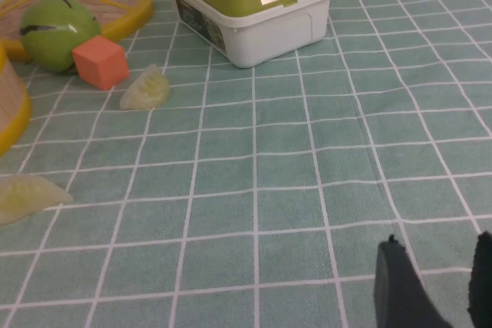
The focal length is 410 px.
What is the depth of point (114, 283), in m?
0.25
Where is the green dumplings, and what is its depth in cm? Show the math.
Location: (16, 201)
Endpoints: (9, 176), (25, 216)
Size in the image = sqrt((25 - 9)^2 + (216 - 176)^2) = 43 px
Actual size: about 3.1 cm
Distance = focal length * actual size / size in the image = 410 * 3.1 / 43 = 29.6 cm
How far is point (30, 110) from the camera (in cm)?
39.3
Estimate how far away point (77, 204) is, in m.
0.30
